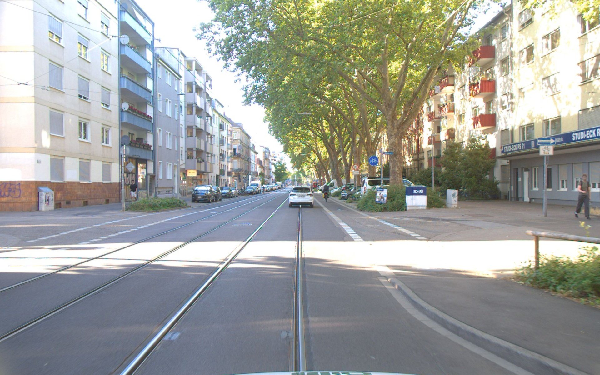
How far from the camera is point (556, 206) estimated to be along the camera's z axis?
96.5 ft

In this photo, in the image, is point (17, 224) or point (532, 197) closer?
point (17, 224)

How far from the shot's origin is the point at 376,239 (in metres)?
14.2

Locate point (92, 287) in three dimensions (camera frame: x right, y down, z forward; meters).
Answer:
(-3.28, 1.52, 7.80)

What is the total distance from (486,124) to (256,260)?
123 ft

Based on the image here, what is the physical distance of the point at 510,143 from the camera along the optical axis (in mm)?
36954

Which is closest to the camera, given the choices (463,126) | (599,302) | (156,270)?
(599,302)

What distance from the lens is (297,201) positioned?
33623 mm

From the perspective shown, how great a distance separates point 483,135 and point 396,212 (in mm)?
17131

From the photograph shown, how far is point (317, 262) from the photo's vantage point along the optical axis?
1008 cm

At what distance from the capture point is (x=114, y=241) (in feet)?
47.3

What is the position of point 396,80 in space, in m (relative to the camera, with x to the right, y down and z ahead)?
(6.86, -7.39, 37.72)

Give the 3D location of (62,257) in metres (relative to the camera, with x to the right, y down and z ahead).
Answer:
(-5.52, 1.58, 11.50)

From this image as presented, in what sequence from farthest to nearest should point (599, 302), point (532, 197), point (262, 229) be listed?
point (532, 197) → point (262, 229) → point (599, 302)

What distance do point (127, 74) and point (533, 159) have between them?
3557 cm

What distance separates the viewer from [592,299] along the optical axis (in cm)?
666

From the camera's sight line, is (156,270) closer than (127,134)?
Yes

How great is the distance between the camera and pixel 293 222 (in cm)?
2100

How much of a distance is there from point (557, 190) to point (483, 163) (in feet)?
28.6

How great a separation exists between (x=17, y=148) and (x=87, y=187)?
7259mm

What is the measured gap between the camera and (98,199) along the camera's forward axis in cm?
3761

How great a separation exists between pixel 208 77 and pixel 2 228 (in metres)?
60.5

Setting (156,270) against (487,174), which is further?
(487,174)
